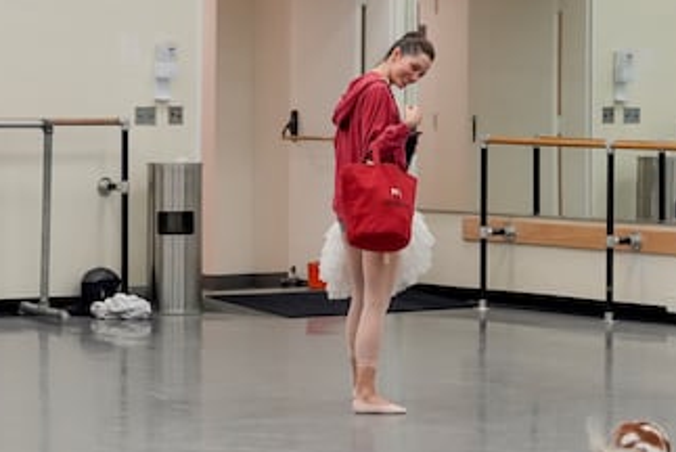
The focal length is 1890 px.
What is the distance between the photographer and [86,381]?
8897 millimetres

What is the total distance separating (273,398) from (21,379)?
4.28 feet

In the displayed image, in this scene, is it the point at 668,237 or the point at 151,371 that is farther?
the point at 668,237

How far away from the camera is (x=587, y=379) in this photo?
29.7ft

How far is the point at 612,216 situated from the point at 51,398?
4.19 m

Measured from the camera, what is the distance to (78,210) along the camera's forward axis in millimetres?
11910

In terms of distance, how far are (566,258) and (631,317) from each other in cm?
59

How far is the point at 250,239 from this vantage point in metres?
13.7

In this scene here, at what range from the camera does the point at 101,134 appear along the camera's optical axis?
39.2 ft

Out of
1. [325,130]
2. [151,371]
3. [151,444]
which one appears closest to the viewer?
[151,444]

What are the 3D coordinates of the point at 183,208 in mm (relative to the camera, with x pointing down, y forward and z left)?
(-112, 11845, 970)

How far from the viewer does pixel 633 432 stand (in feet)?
17.7

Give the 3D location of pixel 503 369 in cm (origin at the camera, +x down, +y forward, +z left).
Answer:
(71, 939, -82)

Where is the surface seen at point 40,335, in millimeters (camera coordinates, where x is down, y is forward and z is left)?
(616, 10659, 1669)

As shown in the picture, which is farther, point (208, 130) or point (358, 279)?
point (208, 130)

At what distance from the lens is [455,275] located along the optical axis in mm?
12617

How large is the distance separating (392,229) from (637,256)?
4196 mm

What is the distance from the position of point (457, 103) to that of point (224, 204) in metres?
2.00

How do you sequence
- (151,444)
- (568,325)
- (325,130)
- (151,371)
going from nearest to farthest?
(151,444)
(151,371)
(568,325)
(325,130)

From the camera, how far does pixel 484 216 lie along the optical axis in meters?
12.1

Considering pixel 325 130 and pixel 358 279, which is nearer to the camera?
pixel 358 279

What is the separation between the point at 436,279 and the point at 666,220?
74.3 inches

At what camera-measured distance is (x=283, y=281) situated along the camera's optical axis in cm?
1347
